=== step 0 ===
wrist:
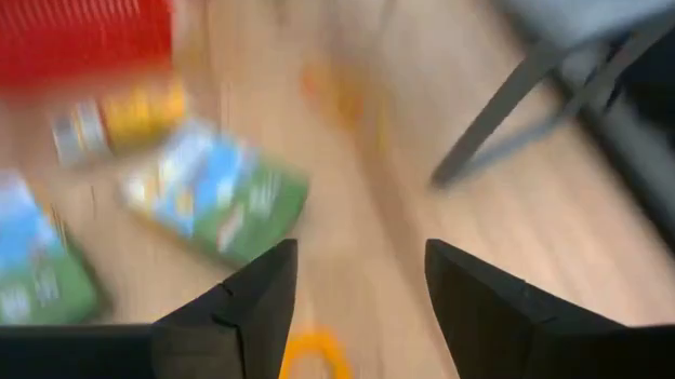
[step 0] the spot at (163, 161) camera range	22.6 cm
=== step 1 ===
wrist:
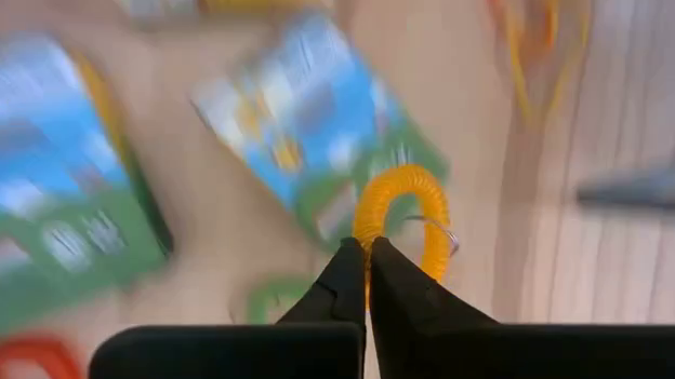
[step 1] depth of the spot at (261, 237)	18.6 cm
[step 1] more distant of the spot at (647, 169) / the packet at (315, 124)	The spot at (647, 169)
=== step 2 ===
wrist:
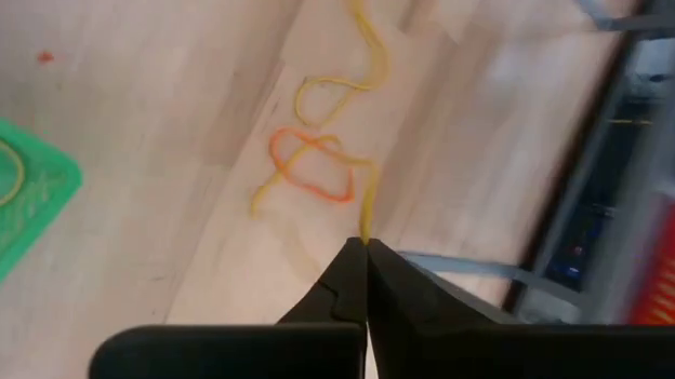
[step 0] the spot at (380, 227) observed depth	27.1 cm
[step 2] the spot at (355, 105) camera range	25.0 cm
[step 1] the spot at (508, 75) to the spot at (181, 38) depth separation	4.8 cm
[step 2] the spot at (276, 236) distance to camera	24.0 cm
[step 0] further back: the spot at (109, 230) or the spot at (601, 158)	The spot at (601, 158)
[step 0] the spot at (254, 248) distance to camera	21.3 cm
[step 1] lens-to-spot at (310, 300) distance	6.7 cm
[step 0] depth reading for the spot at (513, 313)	6.6 cm
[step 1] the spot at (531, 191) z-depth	22.8 cm
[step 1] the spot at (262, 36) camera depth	18.2 cm
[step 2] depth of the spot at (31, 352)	17.7 cm
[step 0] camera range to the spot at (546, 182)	33.4 cm
